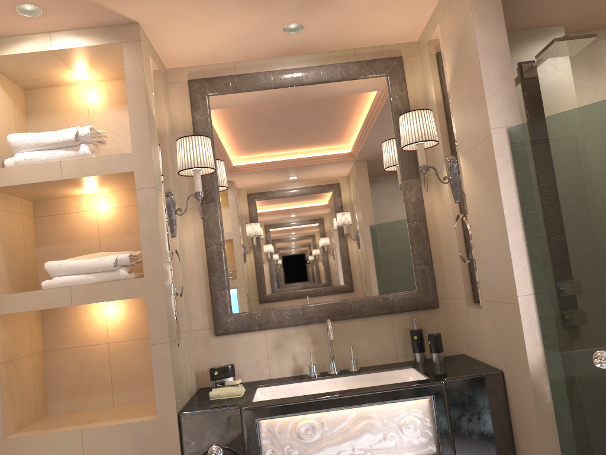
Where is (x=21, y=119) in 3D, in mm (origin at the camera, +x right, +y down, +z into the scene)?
(-1359, -520, 2529)

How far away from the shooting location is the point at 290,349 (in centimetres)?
262

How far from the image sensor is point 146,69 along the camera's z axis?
2287 mm

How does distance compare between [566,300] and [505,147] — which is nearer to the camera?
[505,147]

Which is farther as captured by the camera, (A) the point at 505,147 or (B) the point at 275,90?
(B) the point at 275,90

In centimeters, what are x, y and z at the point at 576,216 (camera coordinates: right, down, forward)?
(236, -9, 453)

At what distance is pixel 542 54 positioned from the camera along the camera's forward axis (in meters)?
2.45

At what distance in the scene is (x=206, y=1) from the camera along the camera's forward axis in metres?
2.15

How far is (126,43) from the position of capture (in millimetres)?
2245

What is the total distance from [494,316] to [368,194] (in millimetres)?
874

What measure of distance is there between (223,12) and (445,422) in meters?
1.93

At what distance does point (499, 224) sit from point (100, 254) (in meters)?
1.68

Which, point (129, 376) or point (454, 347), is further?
point (454, 347)

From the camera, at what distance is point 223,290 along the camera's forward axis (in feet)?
8.54

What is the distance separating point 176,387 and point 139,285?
440mm

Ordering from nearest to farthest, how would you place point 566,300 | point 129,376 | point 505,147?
point 505,147 → point 129,376 → point 566,300

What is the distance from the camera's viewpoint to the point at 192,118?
270 centimetres

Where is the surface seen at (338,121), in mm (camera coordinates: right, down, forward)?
(185, -547, 2718)

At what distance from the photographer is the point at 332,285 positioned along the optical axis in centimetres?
263

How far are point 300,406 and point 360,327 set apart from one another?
26.5 inches

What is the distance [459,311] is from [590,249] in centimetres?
245

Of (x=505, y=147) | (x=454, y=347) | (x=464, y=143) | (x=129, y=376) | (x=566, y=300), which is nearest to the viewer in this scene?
(x=505, y=147)

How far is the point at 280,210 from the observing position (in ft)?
8.75
